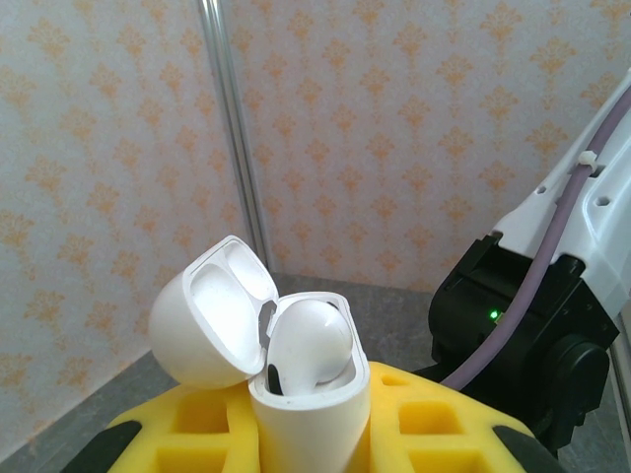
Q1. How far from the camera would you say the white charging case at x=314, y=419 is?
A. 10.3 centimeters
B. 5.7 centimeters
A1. B

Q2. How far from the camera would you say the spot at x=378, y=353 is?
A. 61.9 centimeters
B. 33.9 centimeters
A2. A

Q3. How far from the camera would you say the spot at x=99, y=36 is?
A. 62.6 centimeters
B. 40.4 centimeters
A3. A

